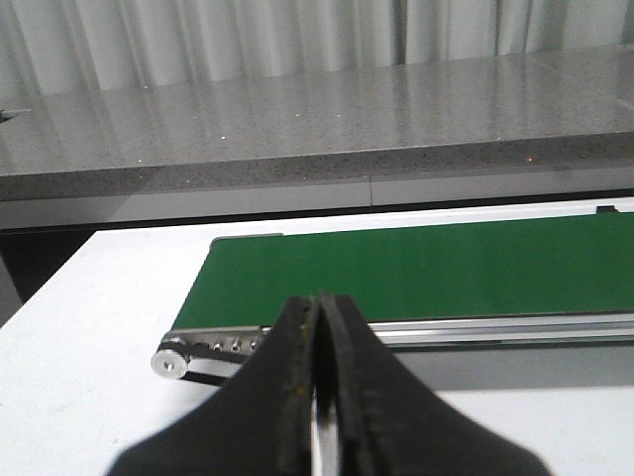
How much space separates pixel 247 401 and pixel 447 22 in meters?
1.254

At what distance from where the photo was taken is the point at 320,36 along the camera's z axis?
120.7 centimetres

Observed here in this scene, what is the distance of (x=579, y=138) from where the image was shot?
622mm

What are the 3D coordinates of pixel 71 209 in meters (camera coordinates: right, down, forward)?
(-0.366, -0.009, 0.728)

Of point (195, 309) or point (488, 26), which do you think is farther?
point (488, 26)

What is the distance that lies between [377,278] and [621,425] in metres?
0.206

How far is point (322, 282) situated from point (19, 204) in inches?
21.37

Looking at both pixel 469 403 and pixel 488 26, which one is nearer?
pixel 469 403

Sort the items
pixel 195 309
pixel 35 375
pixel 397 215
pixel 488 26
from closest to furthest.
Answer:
pixel 195 309 < pixel 35 375 < pixel 397 215 < pixel 488 26

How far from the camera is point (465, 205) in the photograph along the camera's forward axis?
2.263 feet

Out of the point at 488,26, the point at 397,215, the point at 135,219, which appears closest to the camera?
the point at 397,215

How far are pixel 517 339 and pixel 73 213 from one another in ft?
2.090

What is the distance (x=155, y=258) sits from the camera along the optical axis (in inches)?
25.20

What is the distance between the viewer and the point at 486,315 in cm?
36.8

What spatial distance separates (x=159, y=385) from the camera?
0.433 metres

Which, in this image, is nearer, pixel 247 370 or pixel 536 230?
pixel 247 370

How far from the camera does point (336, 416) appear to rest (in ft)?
0.254

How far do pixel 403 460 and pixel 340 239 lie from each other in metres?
0.439

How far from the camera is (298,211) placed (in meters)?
0.713

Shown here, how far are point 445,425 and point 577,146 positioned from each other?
655 mm

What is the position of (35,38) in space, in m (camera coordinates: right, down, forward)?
(-0.702, -0.441, 1.216)

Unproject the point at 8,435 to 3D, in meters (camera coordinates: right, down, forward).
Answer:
(-0.252, 0.179, 0.397)

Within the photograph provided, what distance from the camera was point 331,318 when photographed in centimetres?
10.4
